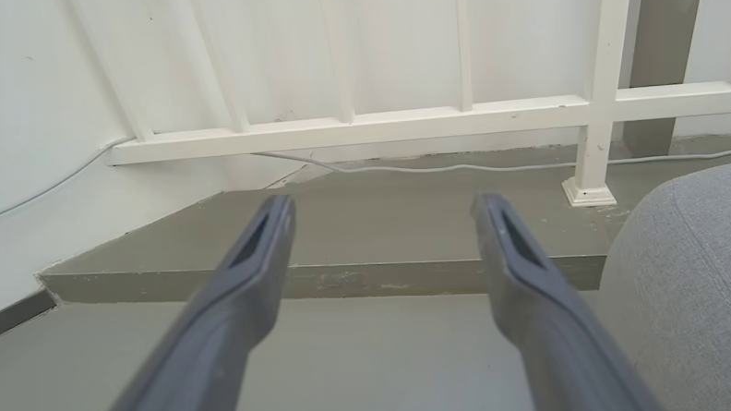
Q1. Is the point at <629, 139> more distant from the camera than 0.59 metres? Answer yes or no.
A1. yes

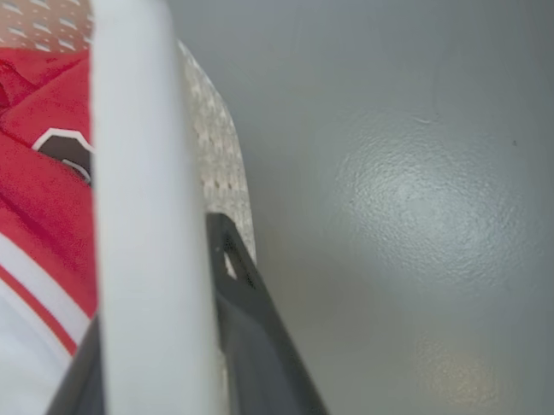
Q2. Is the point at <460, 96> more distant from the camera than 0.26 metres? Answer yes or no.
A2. no

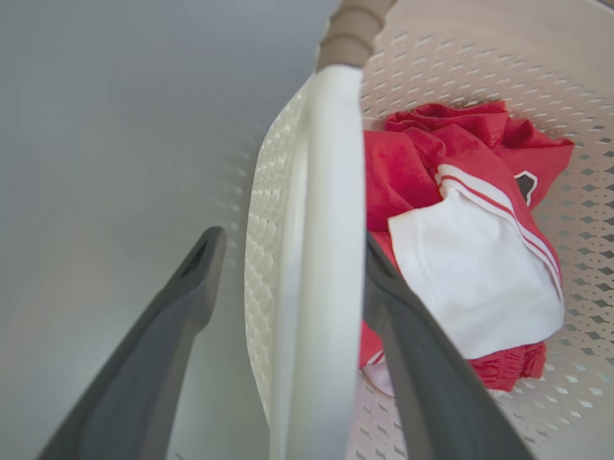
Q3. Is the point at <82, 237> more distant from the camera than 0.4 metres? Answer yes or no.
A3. no

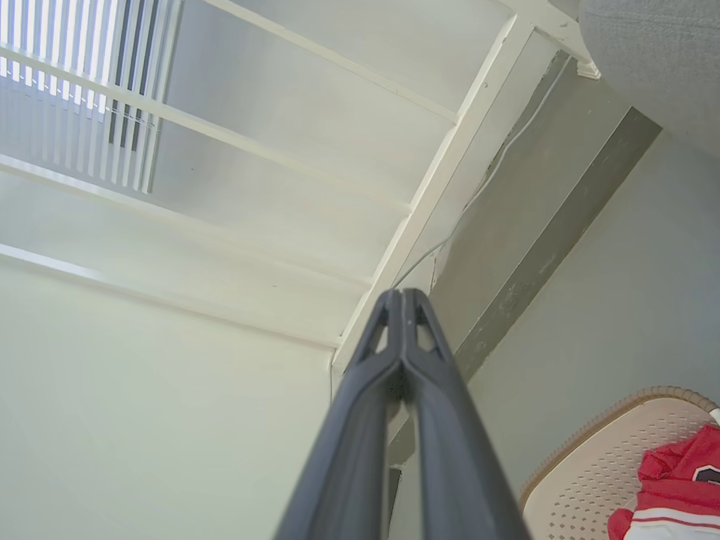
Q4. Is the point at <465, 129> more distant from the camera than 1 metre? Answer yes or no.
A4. no

